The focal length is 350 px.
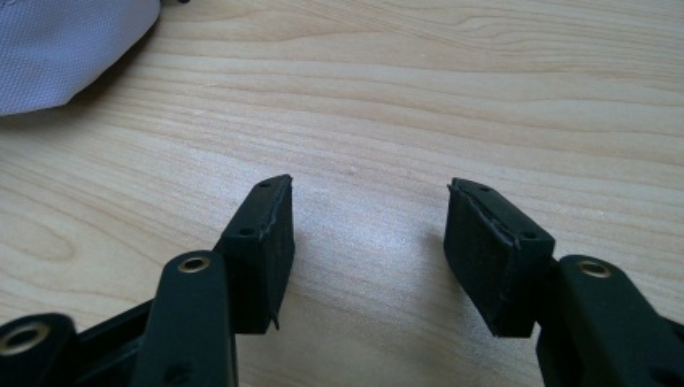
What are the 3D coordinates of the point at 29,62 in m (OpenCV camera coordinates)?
(-0.102, -0.043, 0.114)

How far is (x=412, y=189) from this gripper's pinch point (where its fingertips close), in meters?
0.02

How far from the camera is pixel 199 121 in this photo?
133mm

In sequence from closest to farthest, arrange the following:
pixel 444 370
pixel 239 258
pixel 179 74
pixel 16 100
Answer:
pixel 239 258
pixel 444 370
pixel 16 100
pixel 179 74

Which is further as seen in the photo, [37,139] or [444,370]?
[37,139]

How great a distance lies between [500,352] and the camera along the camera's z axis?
9.4 cm

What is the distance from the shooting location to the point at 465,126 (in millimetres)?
133

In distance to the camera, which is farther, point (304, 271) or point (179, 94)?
point (179, 94)

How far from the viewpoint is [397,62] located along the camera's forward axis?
0.15 metres

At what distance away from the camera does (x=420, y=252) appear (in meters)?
0.11

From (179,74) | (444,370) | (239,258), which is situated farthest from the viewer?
(179,74)

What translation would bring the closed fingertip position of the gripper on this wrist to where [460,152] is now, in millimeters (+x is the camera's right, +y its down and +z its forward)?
(34, -21, 15)

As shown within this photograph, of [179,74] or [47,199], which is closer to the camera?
[47,199]

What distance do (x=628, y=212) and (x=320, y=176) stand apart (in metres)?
0.10

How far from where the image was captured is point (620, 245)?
0.360 feet

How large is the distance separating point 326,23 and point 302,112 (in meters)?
0.06

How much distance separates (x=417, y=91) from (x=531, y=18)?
0.08 m

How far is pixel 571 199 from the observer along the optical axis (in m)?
0.12

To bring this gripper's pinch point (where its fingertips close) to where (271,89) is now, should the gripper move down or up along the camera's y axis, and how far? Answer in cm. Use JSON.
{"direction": "up", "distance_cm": 4.9}

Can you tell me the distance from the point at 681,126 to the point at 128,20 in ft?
0.72

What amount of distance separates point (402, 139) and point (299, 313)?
0.233 feet

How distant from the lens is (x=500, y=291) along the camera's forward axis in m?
0.07

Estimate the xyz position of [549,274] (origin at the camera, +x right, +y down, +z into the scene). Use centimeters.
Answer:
(4.1, 1.6, 6.9)

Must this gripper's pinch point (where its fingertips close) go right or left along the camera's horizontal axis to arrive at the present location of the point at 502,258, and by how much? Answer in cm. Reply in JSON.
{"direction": "right", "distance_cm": 2.3}

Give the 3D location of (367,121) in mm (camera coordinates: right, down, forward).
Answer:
(10, -27, 134)

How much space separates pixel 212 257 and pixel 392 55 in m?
0.12

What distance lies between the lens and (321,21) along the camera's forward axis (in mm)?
164
